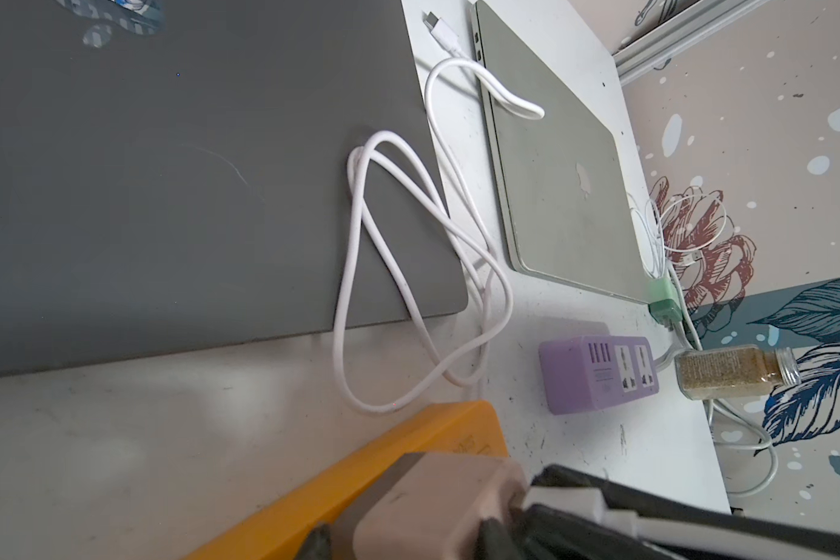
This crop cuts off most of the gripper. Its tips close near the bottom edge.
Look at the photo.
Relative to the end effector, the purple power strip falls on the right.
In camera coordinates, the purple power strip has a depth of twenty-eight centimetres.
